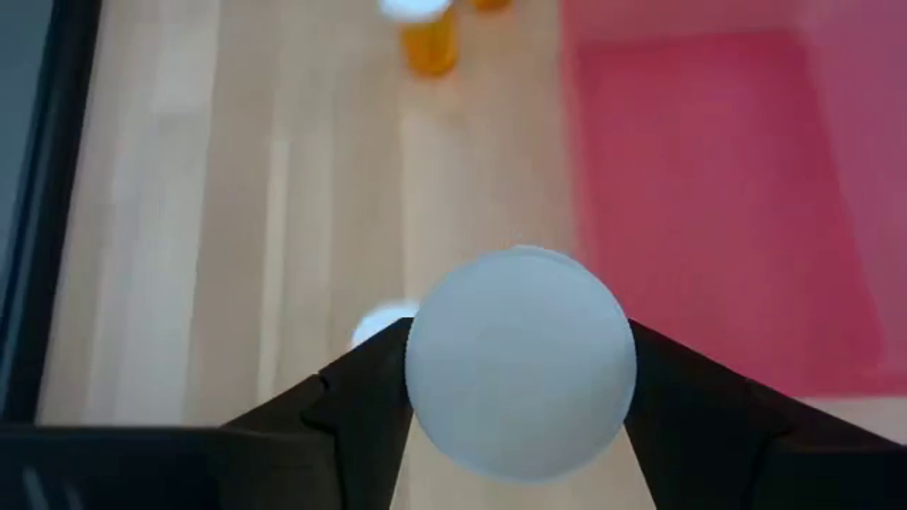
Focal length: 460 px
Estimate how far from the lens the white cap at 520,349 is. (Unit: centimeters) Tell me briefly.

Close to 9 cm.

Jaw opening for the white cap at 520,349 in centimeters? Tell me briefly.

Around 4 cm, I'd say.

